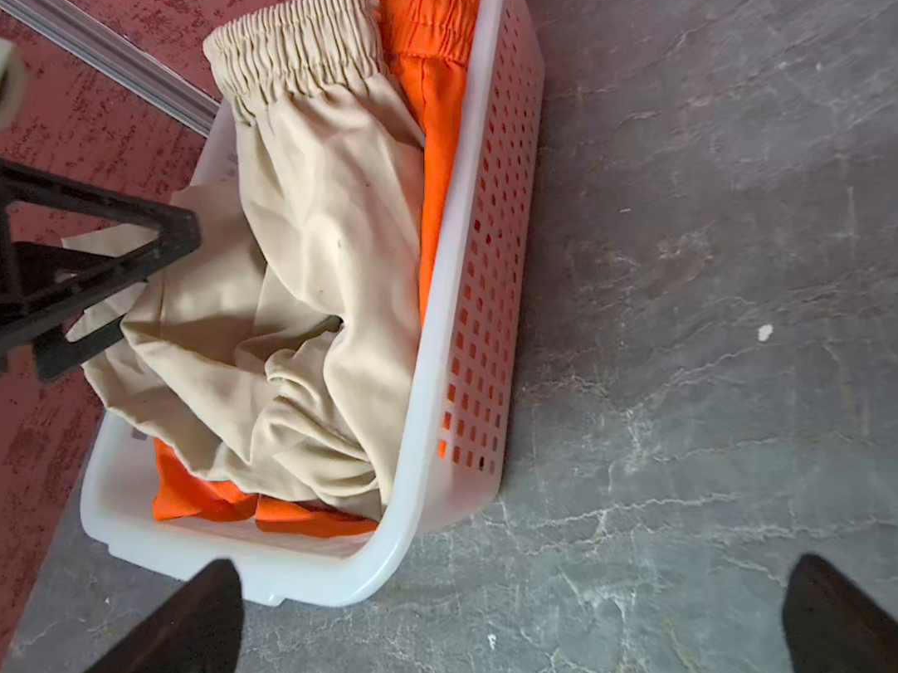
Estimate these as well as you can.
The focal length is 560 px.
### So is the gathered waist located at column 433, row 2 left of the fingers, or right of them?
left

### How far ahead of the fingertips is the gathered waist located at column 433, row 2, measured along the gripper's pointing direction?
22.3 centimetres

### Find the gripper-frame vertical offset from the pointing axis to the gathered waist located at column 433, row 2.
7.5 centimetres up

